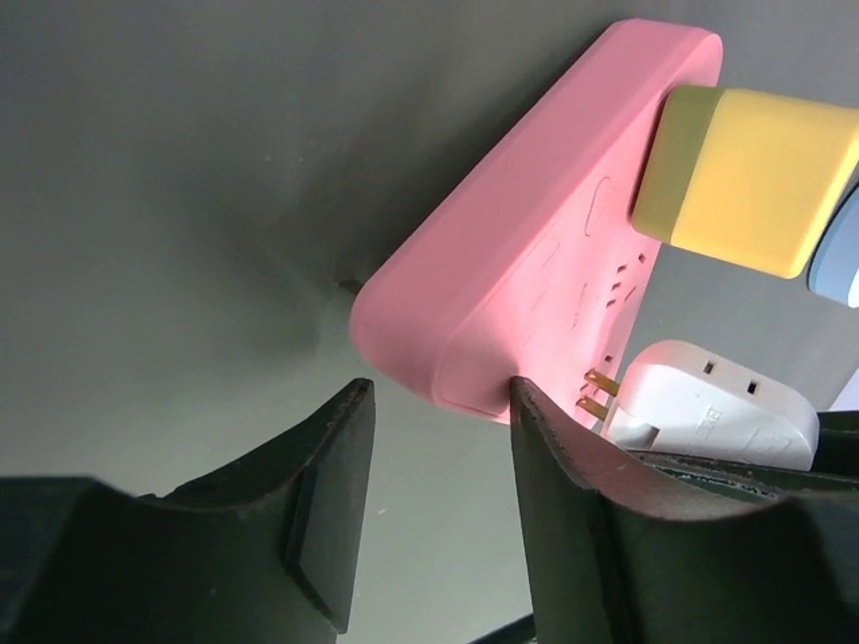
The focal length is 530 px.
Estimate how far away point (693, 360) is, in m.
0.160
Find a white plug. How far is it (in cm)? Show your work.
Location: (687, 401)
Edge pixels: (694, 455), (707, 350)
Size in pixels = sqrt((707 - 694)^2 + (455 - 350)^2) = 106 px
Real size ≈ 3.3 cm
Depth = focal length * real size / size in pixels = 530 * 3.3 / 106 = 16.5 cm
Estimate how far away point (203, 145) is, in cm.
11.2
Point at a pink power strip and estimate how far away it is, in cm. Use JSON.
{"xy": [520, 281], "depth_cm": 12.2}
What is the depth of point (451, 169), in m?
0.152
